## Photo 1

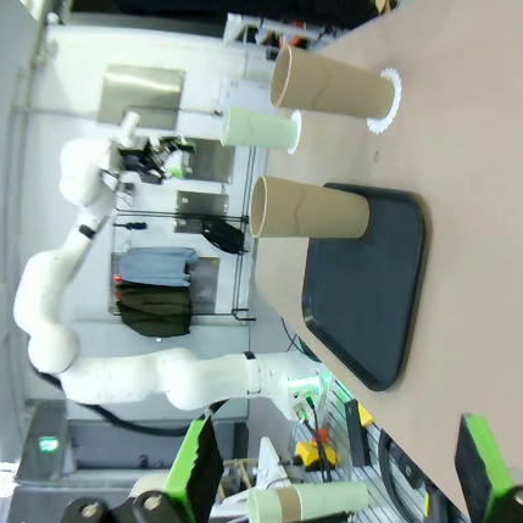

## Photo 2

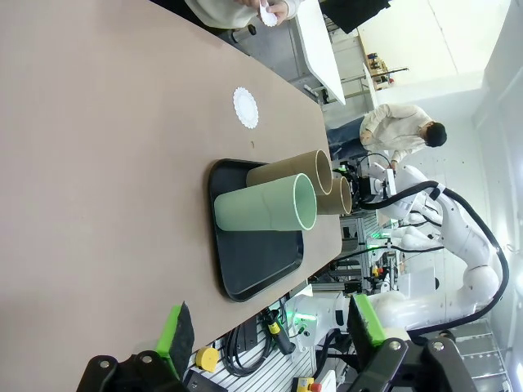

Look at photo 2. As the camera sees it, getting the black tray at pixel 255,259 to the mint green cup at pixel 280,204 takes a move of 4 centimeters to the right, 12 centimeters up and 17 centimeters back.
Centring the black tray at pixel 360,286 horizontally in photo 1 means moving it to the left.
